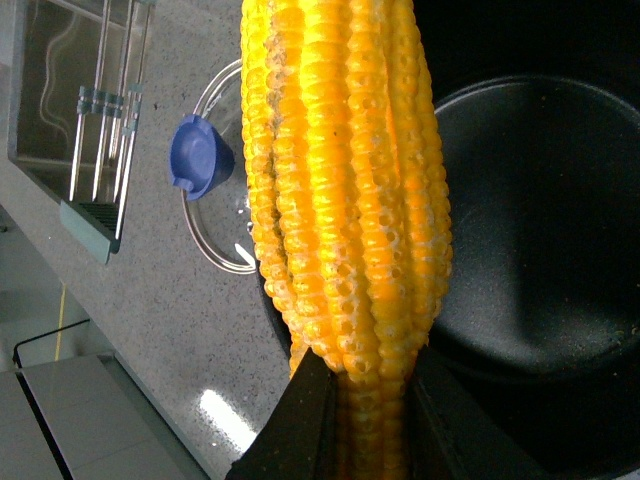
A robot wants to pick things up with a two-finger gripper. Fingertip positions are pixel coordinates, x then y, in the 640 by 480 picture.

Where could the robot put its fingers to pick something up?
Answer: [[217, 216], [231, 107]]

